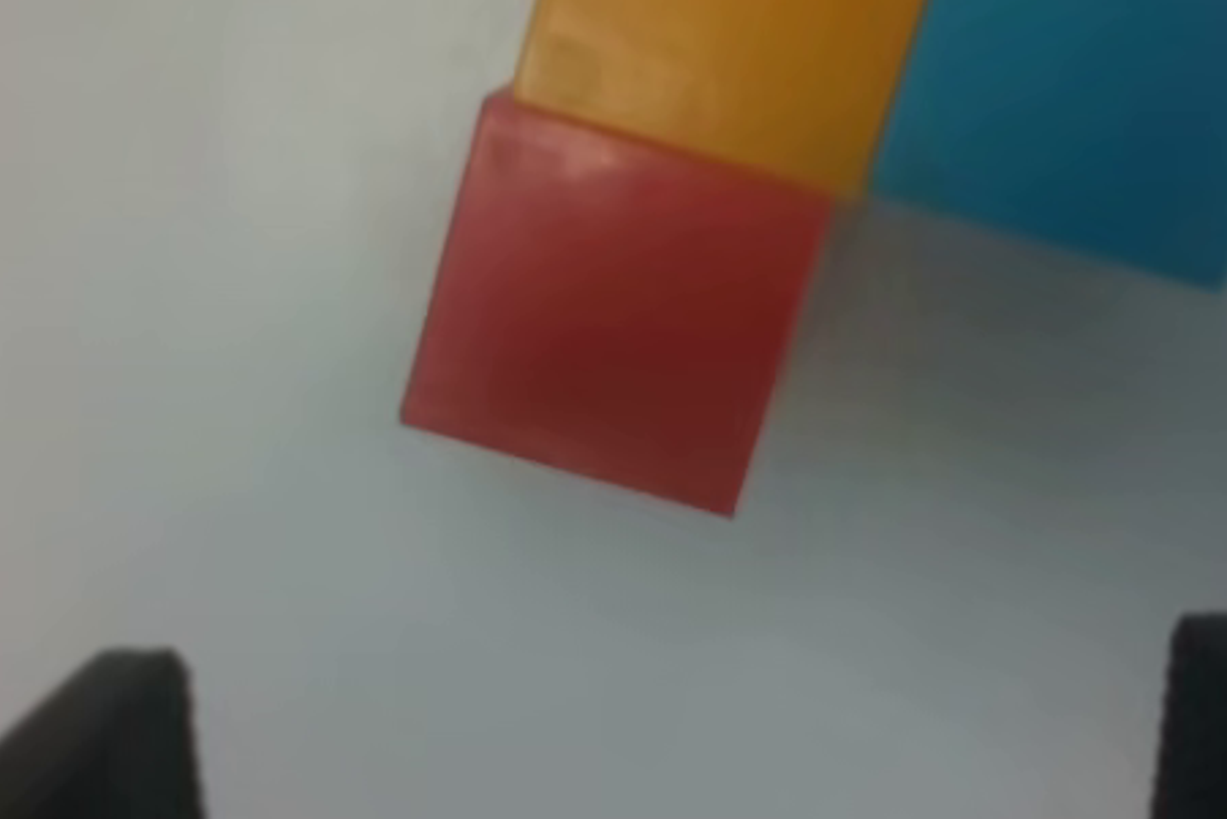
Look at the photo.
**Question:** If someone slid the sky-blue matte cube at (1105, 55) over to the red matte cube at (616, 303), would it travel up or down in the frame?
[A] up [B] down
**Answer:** [B] down

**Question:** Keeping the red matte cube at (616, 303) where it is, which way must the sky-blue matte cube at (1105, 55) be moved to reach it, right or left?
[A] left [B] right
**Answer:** [A] left

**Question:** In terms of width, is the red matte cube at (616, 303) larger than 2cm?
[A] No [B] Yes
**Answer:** [B] Yes

